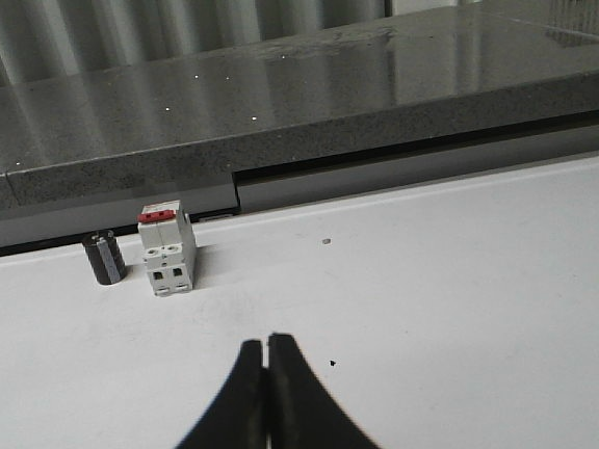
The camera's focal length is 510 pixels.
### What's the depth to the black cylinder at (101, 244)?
18.9in.

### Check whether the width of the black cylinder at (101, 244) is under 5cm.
Yes.

